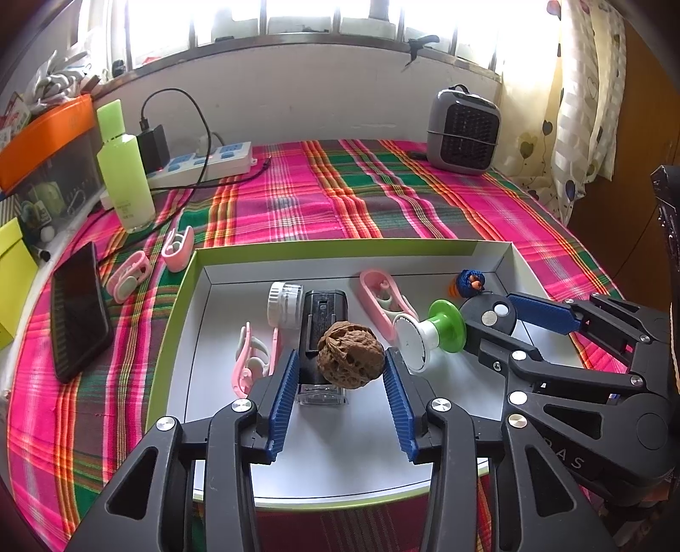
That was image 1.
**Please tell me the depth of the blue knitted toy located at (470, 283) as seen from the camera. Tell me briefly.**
About 6 inches from the camera.

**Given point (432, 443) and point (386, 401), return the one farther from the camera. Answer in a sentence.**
The more distant is point (386, 401).

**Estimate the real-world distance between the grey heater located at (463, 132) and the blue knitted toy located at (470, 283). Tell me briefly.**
Approximately 11 inches.

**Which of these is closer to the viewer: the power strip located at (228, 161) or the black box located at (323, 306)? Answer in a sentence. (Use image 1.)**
The nearer one is the black box.

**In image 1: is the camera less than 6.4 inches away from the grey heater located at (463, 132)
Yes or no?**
No

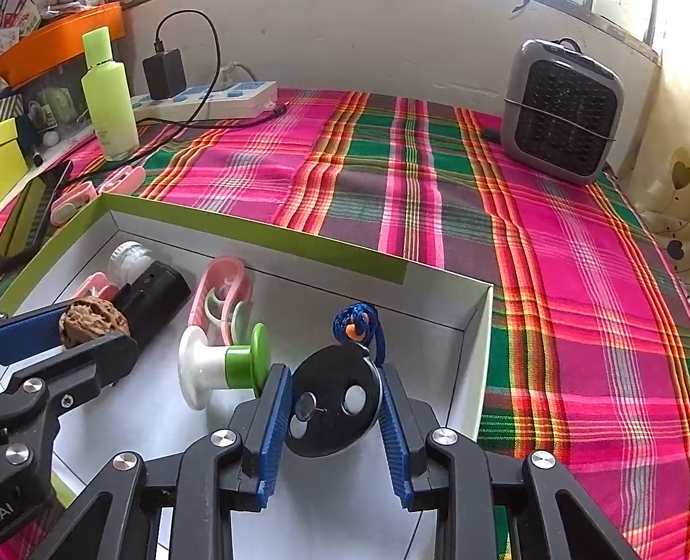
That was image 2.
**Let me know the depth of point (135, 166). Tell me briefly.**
Roughly 11 inches from the viewpoint.

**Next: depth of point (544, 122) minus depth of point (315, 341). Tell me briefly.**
4 inches behind.

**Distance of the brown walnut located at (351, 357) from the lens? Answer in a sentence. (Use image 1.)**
That's 4 inches.

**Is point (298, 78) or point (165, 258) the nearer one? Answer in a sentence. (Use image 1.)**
Point (165, 258) sits closer.

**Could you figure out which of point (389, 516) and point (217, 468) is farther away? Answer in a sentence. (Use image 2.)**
It's point (389, 516).

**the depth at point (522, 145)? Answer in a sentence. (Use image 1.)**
I'd say 19 inches.

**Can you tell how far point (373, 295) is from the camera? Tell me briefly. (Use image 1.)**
Roughly 6 inches.

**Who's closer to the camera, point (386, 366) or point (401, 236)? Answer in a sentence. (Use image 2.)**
That would be point (386, 366).

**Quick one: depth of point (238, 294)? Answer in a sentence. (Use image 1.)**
It's about 7 inches away.

